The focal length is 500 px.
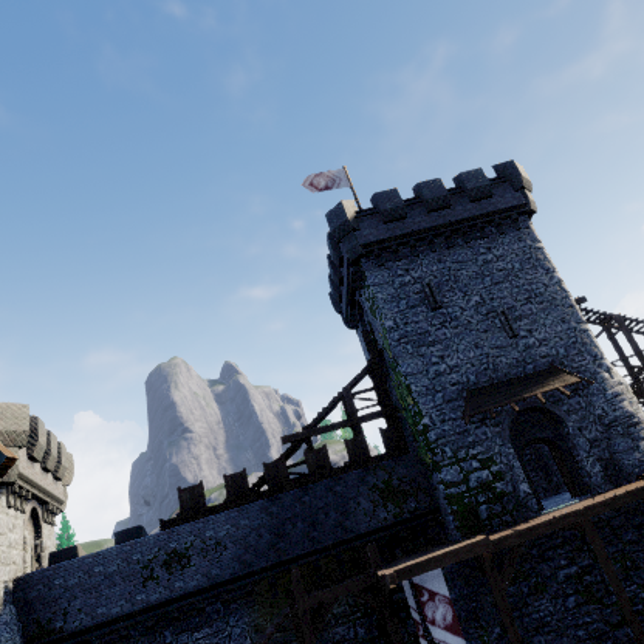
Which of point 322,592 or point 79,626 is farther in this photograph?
point 79,626

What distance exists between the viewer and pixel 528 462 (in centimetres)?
2952

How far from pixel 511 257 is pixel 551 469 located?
1277cm

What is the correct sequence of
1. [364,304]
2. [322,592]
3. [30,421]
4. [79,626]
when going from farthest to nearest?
[364,304], [30,421], [79,626], [322,592]

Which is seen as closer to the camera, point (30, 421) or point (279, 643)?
point (279, 643)

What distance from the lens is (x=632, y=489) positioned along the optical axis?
60.8 feet

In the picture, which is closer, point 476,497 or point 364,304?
point 476,497

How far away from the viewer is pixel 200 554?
22.2 meters

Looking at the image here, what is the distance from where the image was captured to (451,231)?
85.8ft

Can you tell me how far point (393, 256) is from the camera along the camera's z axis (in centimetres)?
2590

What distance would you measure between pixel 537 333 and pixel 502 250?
193 inches

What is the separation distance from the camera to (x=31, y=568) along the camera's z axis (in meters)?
25.4

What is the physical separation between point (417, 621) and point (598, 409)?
12.3 meters

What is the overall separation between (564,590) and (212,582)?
13975mm

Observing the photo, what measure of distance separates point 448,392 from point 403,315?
4.34 m

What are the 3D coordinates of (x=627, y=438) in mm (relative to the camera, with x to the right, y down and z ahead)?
(13726, 5145, 21900)

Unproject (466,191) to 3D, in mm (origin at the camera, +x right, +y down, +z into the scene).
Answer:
(8093, -7299, 26466)

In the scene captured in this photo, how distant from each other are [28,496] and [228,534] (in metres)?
9.46

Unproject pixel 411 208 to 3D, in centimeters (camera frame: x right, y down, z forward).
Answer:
(498, -632, 2653)

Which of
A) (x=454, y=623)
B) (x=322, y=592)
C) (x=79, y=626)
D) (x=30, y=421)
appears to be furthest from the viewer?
(x=30, y=421)

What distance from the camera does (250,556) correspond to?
22.3 meters

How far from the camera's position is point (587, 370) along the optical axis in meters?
23.3

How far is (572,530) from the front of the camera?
63.5 feet
